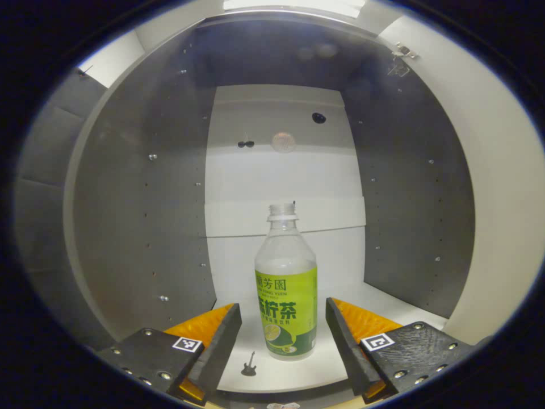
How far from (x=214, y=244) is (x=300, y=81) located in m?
0.552

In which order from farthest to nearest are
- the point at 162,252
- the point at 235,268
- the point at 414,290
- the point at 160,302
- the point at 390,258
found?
the point at 235,268 > the point at 390,258 > the point at 414,290 > the point at 162,252 > the point at 160,302

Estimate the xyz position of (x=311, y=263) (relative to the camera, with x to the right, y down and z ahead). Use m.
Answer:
(0.038, 0.066, 0.167)

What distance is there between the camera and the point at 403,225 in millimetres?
270

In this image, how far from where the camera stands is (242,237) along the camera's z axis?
383 mm

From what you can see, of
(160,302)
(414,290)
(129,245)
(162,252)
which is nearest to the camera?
(129,245)

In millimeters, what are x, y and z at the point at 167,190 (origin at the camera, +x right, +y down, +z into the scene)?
(-135, -21, 204)

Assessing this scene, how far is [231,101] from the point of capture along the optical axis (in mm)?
417

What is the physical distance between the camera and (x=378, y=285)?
330 mm

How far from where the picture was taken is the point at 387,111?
0.265m

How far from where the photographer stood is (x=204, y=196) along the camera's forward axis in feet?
1.234

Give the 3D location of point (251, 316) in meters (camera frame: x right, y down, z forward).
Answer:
(-0.044, 0.247, 0.291)

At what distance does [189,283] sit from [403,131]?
46.4cm

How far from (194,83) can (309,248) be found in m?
0.368

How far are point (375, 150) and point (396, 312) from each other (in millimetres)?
379

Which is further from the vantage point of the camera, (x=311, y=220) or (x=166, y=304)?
(x=311, y=220)

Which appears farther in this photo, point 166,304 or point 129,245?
point 166,304

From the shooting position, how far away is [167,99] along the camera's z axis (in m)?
0.168

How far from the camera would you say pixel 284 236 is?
17.5 centimetres

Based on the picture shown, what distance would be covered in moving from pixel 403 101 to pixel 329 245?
38.5cm

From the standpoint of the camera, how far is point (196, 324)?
0.095 m

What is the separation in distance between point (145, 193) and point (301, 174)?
331 mm

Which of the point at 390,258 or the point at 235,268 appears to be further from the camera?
the point at 235,268
